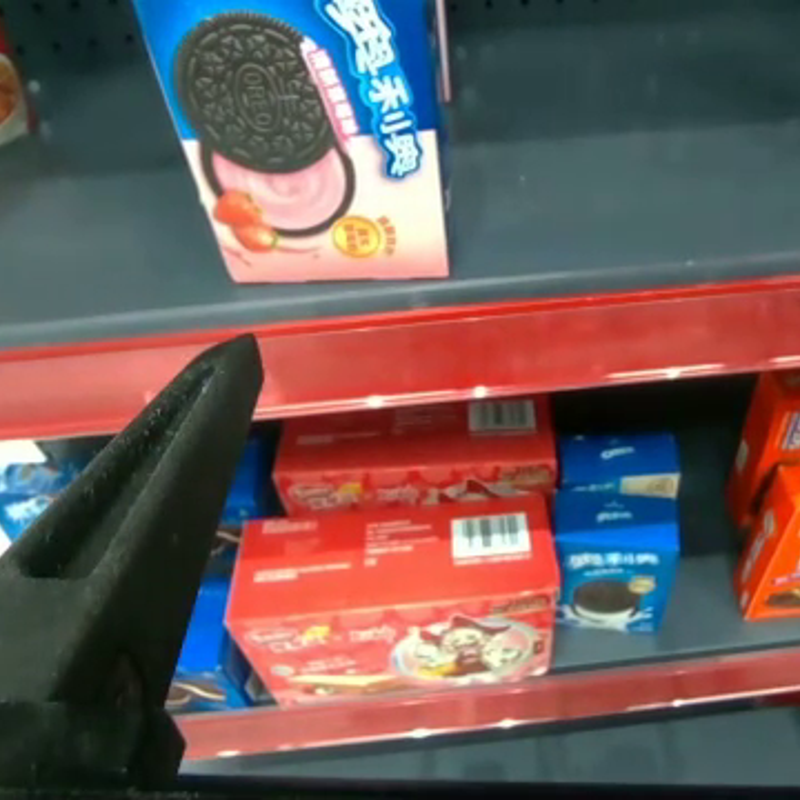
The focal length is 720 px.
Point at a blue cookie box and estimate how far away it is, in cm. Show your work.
Pixel: (621, 465)
Edges: (561, 466), (678, 466)
Span in the image = 678 - 561 = 117 px
Actual span: about 9.8 cm
Depth = focal length * actual span / span in the image = 720 * 9.8 / 117 = 60.3 cm
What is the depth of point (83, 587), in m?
0.077
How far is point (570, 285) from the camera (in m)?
0.319
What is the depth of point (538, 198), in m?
0.358
